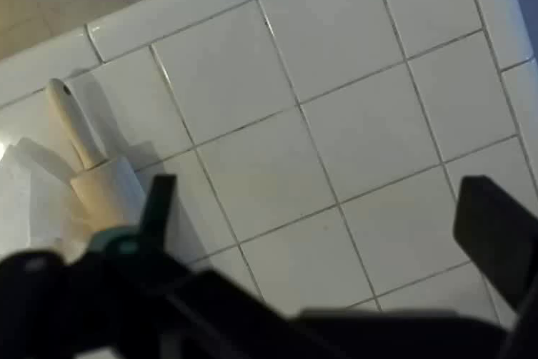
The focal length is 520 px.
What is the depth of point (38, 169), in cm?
51.0
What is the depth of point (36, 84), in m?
0.52
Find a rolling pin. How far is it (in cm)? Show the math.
Location: (107, 186)
Edge pixels: (65, 85), (122, 225)
Size in the image = sqrt((122 - 65)^2 + (225 - 85)^2) = 151 px
Real size ≈ 14.2 cm
Distance = focal length * real size / size in the image = 520 * 14.2 / 151 = 48.9 cm
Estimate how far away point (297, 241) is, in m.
0.55
